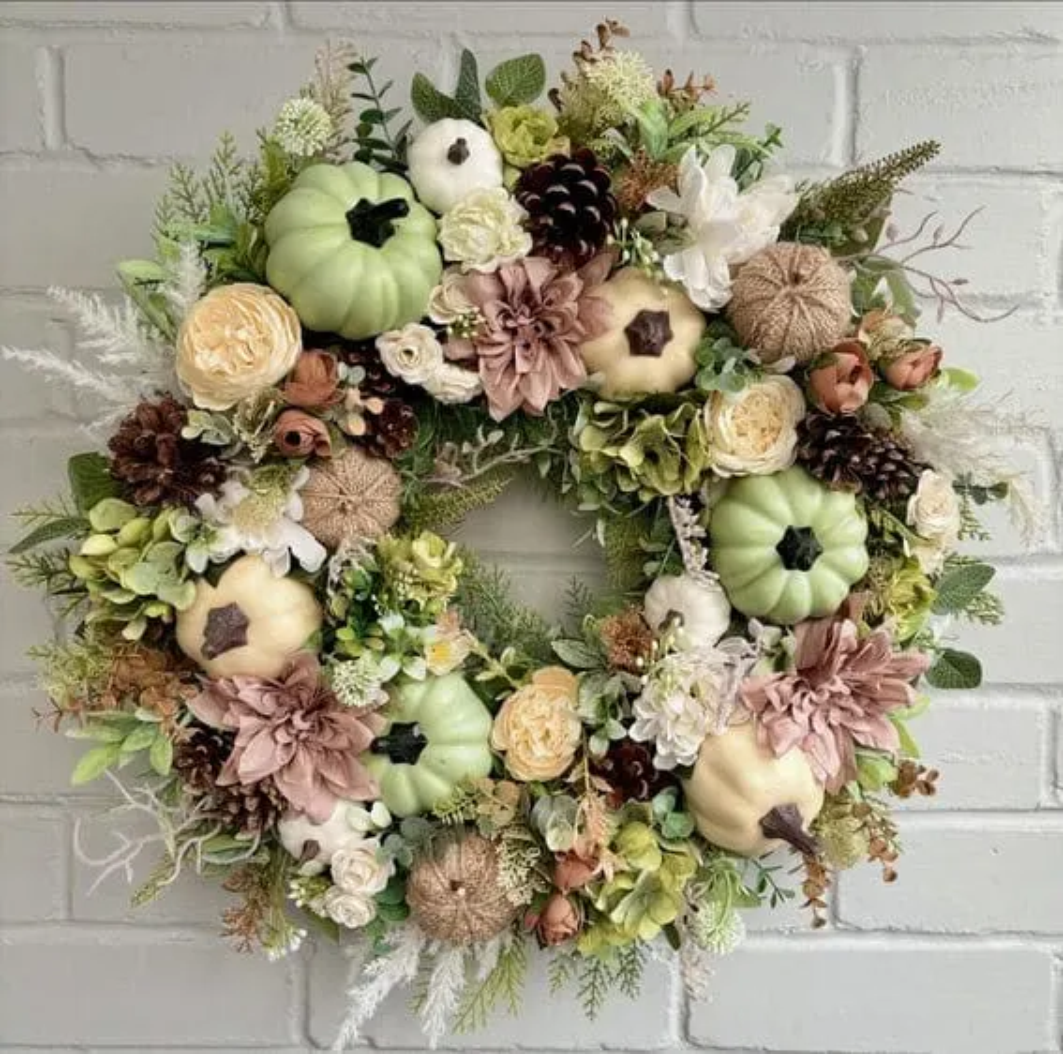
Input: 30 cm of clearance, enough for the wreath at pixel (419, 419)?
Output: Nope.
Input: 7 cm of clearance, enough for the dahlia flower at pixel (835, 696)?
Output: Nope.
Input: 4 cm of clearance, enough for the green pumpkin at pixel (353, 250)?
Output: Nope.
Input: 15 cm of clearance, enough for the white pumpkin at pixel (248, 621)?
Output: Yep.
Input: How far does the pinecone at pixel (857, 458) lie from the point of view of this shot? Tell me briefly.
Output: It's 86.9 cm away.
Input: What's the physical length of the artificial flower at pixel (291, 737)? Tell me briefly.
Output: That's around 10.6 cm.
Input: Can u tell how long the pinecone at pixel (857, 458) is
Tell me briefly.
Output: Approximately 6.7 cm.
